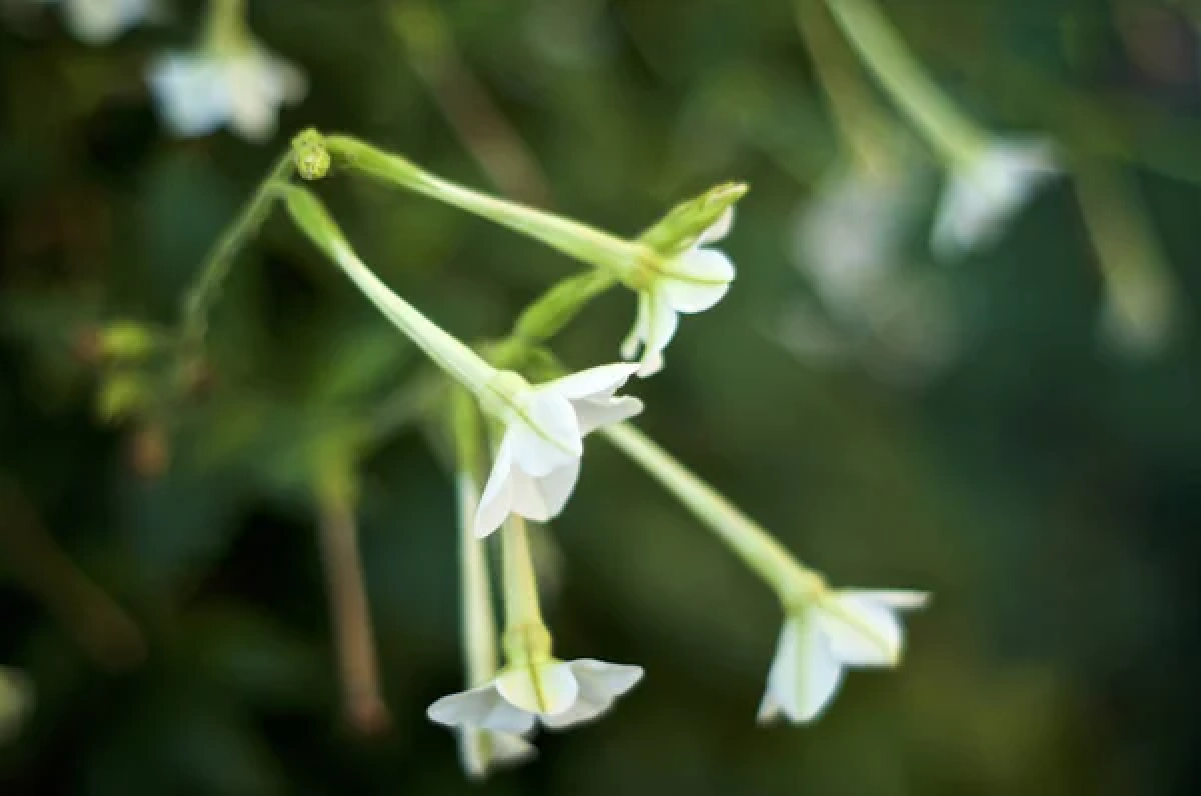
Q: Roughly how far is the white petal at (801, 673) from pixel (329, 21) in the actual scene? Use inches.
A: 7.1
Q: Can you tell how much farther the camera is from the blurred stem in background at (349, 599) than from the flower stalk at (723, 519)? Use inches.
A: 2.5
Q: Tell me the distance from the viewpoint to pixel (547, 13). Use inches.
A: 20.1
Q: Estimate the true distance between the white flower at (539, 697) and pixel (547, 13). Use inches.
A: 9.1
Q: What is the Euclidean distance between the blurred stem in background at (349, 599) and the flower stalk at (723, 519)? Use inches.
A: 3.9
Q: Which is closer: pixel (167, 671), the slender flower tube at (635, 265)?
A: slender flower tube at (635, 265)
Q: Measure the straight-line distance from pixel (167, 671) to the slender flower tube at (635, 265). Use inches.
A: 7.0
